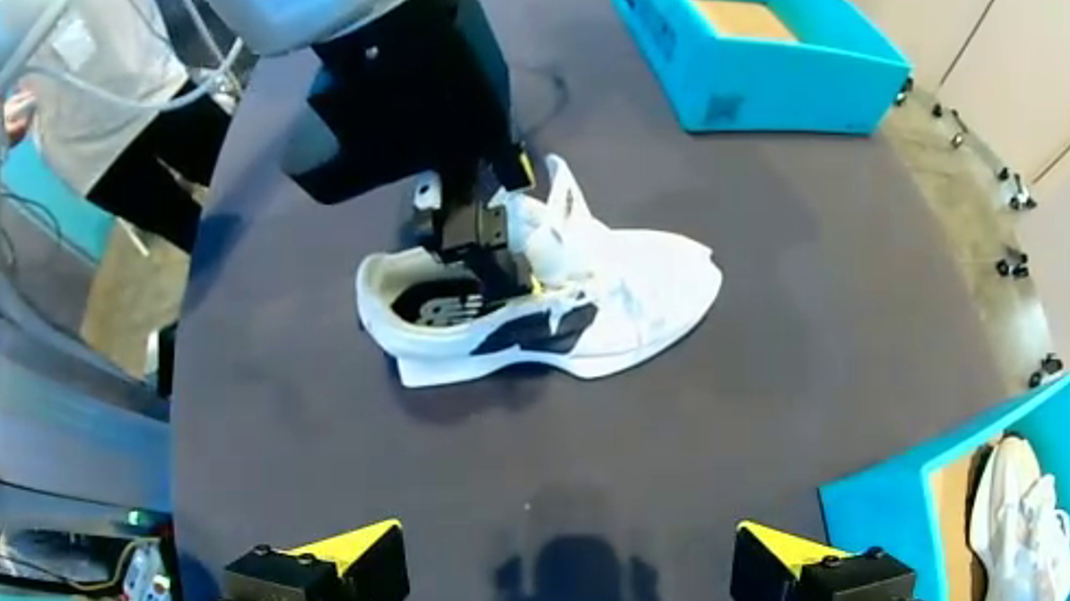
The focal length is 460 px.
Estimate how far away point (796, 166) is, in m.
0.47
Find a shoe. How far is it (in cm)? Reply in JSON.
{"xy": [615, 297], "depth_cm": 33.6}
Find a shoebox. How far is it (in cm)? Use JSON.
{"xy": [755, 46], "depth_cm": 35.3}
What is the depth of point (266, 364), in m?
0.39
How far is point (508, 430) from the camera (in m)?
0.37
